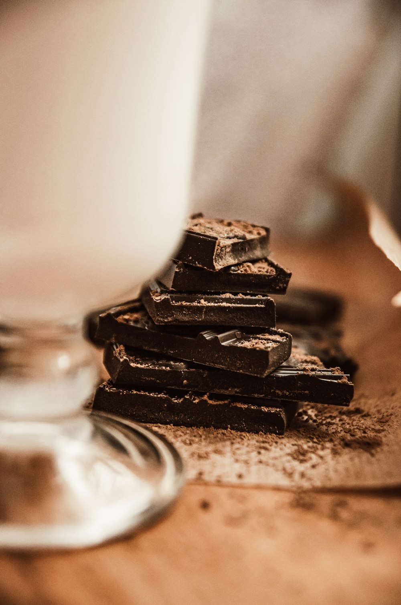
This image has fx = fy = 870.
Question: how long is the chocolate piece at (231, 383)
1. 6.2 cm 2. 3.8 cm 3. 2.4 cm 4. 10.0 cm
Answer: 1.

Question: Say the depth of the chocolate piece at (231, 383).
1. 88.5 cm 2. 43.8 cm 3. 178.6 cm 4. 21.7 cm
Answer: 4.

